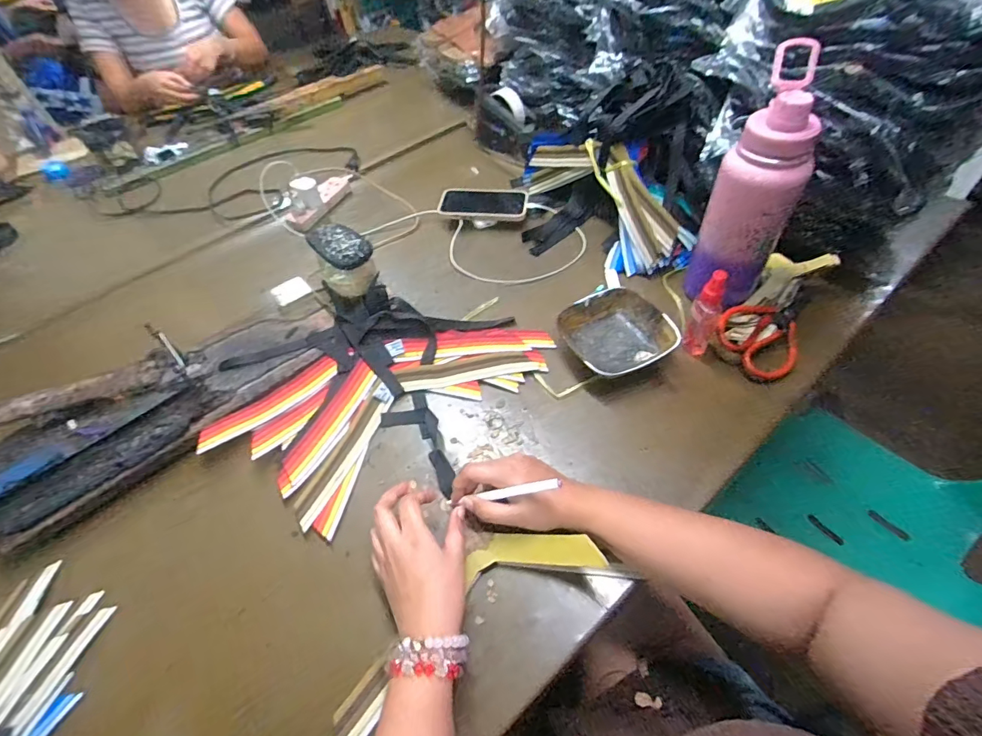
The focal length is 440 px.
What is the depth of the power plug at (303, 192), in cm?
82.1
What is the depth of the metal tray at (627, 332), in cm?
57.1
